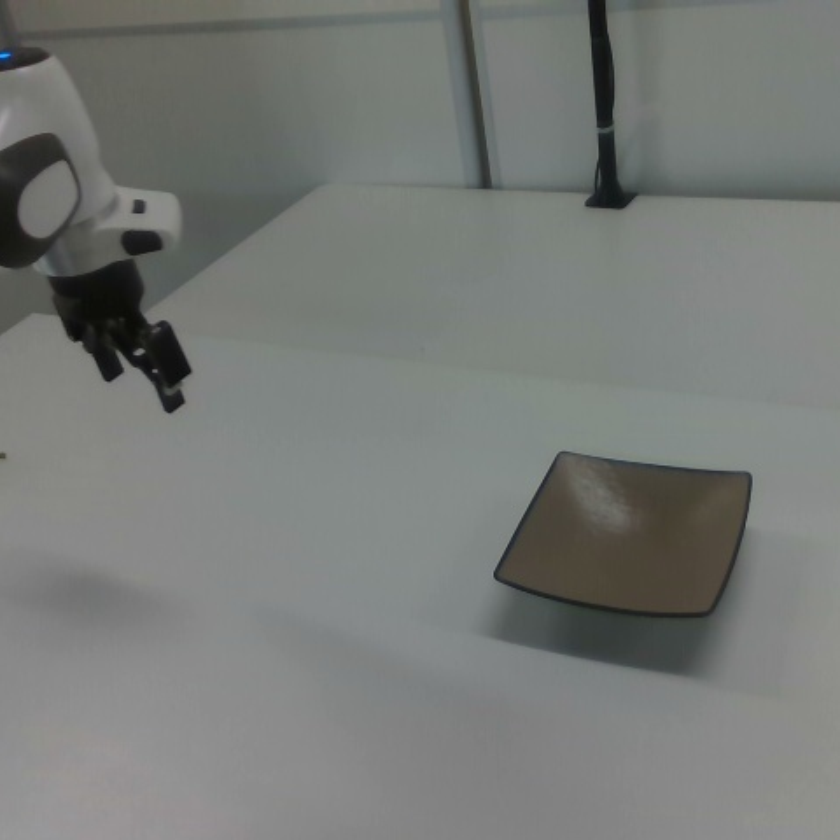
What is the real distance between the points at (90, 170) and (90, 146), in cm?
2.0
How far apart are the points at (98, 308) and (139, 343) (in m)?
0.060
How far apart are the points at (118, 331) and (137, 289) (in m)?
0.045
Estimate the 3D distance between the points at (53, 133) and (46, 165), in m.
0.043
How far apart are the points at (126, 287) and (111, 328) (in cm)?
5.3
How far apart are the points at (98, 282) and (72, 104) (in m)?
0.155
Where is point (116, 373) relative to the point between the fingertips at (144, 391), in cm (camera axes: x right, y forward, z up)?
-3.4, 2.0, 1.8
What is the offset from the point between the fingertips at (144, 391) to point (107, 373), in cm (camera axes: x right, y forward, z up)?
-4.0, 1.1, 1.8
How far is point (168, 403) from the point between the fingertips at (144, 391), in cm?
5.1
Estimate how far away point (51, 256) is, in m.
0.890
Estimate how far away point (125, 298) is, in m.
0.945
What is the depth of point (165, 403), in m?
1.013
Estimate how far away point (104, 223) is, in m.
0.889
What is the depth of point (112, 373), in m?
1.068
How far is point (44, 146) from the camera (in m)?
0.803
